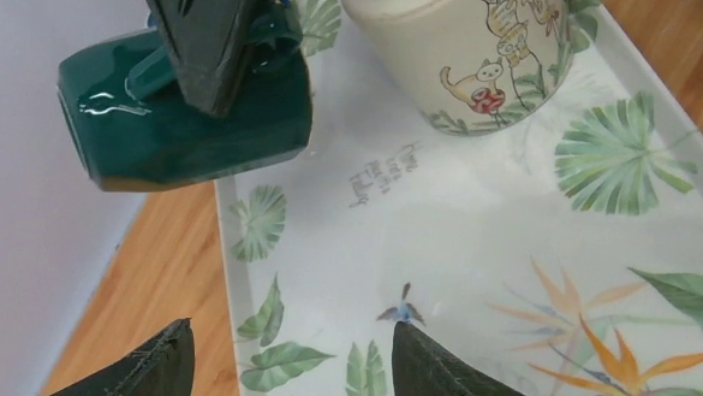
- Should the operator aim the camera further left or right to frame the leaf-print tray at column 565, row 240 in the middle?
- Right.
- Would panning the wrist camera slightly left bring the mug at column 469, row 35 nearer the image centre?
- No.
- Does the part of the leaf-print tray at column 565, row 240 lie within pixel columns width / 2 to width?
- Yes.
- To centre the mug in view, should the wrist camera pan left or right?
- Right.
